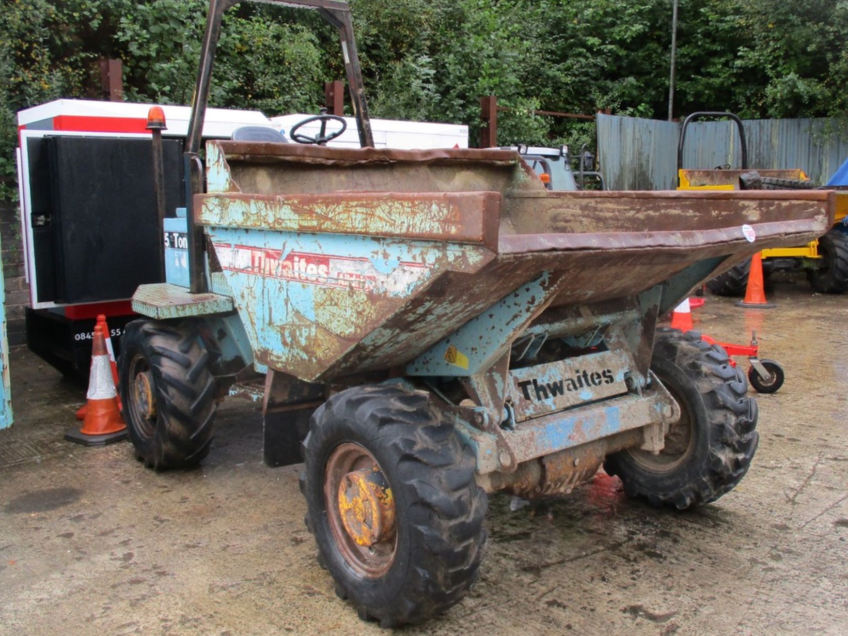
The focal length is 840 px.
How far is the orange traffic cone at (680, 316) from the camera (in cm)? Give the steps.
Opposite edges: (684, 299), (687, 331)
Real size ~ 24.3 cm
Size in the image = sqrt((687 - 684)**2 + (331 - 299)**2) = 32 px
Distance from the camera = focal length * real size / size in the image = 840 * 24.3 / 32 = 637.9 cm
